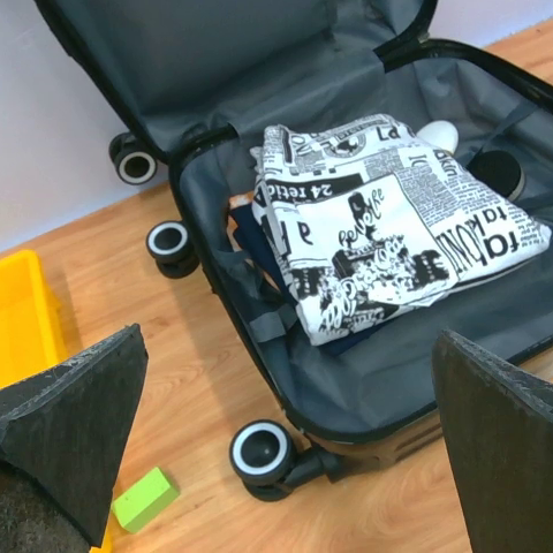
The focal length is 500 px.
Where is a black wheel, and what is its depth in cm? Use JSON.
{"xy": [267, 494], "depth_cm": 41.5}
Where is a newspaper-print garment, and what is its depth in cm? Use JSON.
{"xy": [393, 233], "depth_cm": 46.6}
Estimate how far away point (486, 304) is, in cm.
48.9
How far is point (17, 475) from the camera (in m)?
0.08
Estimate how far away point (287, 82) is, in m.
0.61
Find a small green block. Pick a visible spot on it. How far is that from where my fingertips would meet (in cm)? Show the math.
Where the fingertips would meet: at (288, 339), depth ≈ 14.9 cm
Small green block: at (149, 495), depth ≈ 42.5 cm
Forward = object depth - fingertip depth = 42.5 - 14.9 = 27.6 cm
Right of the fingertips ≈ -12.2 cm
Down from the fingertips ≈ 16.7 cm
Distance = sqrt(forward^2 + right^2 + down^2) = sqrt(27.6^2 + (-12.2)^2 + 16.7^2) = 34.5 cm
